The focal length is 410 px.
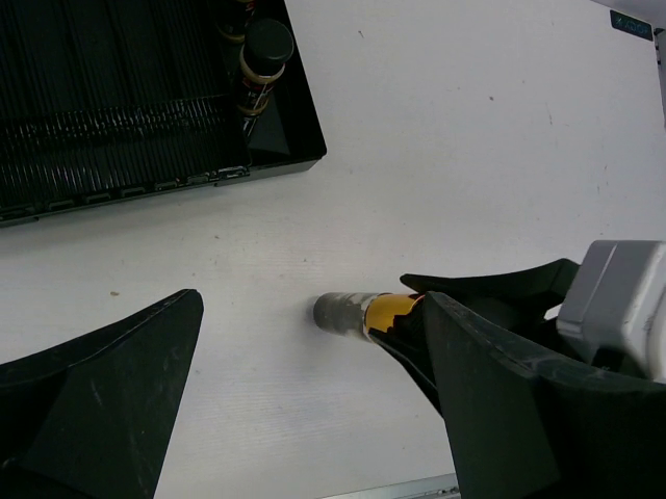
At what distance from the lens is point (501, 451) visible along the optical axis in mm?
83

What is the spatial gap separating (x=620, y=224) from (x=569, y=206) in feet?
0.366

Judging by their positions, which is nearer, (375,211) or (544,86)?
(375,211)

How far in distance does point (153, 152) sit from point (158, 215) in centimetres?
6.0

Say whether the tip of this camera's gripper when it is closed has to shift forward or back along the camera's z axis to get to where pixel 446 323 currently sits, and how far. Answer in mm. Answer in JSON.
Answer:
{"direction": "back", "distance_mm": 29}

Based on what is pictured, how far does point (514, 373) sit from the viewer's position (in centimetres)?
7.7

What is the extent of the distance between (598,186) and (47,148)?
2.357 feet

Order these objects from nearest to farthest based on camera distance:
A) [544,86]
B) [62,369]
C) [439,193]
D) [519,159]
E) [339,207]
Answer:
[62,369] → [339,207] → [439,193] → [519,159] → [544,86]

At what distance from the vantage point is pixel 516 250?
1.791ft

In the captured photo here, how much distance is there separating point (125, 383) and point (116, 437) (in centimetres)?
1.2

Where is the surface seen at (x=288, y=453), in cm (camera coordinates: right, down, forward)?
(-3.7, 20.1, 40.8)

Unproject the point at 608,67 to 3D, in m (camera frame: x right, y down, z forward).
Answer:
(0.468, -0.309, 0.668)

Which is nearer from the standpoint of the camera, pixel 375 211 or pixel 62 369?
pixel 62 369

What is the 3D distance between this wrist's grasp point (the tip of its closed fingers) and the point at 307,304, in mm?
287

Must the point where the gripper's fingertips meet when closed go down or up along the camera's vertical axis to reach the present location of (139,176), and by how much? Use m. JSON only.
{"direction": "up", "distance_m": 0.089}

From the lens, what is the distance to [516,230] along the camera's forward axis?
0.552m

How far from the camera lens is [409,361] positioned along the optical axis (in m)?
0.250

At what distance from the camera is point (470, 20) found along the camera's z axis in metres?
0.569

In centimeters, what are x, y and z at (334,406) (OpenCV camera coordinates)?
(1.0, 16.2, 43.0)

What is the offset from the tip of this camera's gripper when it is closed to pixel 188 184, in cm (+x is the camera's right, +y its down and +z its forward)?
(-11.4, -7.7, 20.8)

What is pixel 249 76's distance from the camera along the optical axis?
0.366 m

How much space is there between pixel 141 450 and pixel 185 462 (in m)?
0.315

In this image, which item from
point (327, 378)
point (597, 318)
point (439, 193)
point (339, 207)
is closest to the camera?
point (597, 318)

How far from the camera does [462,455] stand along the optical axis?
0.108 m

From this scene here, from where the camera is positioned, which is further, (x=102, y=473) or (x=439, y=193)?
(x=439, y=193)

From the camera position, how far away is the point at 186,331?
0.448ft

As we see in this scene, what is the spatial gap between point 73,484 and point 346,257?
386 mm
